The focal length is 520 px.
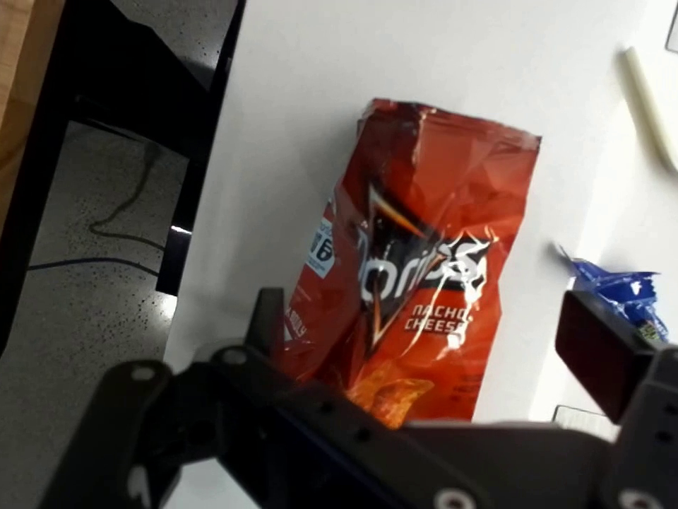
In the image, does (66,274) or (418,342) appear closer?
(418,342)

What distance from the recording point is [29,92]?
0.32 meters

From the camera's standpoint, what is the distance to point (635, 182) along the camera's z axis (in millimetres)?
262

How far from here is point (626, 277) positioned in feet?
0.84

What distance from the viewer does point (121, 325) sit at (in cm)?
115.8

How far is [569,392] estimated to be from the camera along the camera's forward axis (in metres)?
0.27

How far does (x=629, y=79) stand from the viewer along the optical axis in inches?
10.15

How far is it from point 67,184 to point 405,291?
115.2 cm

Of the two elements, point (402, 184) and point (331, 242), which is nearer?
point (402, 184)

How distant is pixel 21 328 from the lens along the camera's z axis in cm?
114.4

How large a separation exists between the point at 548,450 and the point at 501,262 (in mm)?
123

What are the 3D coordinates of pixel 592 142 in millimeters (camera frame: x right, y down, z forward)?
(124, -55, 260)

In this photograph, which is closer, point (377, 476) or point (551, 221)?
point (377, 476)

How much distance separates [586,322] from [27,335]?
4.175 ft

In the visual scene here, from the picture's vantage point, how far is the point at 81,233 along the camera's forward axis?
114.1 cm

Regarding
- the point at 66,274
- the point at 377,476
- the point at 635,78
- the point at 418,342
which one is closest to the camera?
the point at 377,476

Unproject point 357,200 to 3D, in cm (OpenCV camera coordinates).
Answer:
(0.7, -1.9, 18.5)

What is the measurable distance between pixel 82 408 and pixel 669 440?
4.251 feet

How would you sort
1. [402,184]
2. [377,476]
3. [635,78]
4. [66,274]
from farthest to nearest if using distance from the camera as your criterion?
[66,274] > [635,78] > [402,184] > [377,476]

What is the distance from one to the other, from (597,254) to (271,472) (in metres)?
0.22

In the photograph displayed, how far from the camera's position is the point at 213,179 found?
0.26m

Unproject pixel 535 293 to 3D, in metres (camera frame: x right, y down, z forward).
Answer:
(0.099, 0.020, 0.265)

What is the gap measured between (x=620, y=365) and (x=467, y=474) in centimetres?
6.8
